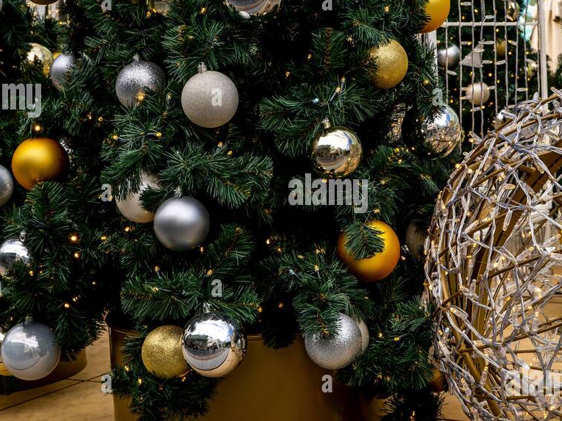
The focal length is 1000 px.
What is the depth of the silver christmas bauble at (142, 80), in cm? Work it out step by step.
Edge pixels: (116, 97), (162, 70)
True size ≈ 16.3 cm
Apparent size = √((162 − 116)² + (97 − 70)²) = 53 px
Depth = focal length × true size ÷ apparent size = 1000 × 16.3 ÷ 53 = 307.5 cm
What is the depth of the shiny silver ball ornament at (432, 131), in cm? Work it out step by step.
Edge pixels: (402, 131), (463, 131)
True size ≈ 20.2 cm
Apparent size = 463 − 402 = 61 px
Depth = focal length × true size ÷ apparent size = 1000 × 20.2 ÷ 61 = 331.1 cm
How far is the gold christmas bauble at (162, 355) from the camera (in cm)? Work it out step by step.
Edge pixels: (165, 325), (165, 379)
True size ≈ 15.9 cm
Apparent size = 379 − 325 = 54 px
Depth = focal length × true size ÷ apparent size = 1000 × 15.9 ÷ 54 = 294.4 cm
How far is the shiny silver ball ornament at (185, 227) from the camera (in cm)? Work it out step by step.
Edge pixels: (152, 224), (210, 224)
True size ≈ 16.6 cm
Apparent size = 210 − 152 = 58 px
Depth = focal length × true size ÷ apparent size = 1000 × 16.6 ÷ 58 = 286.2 cm
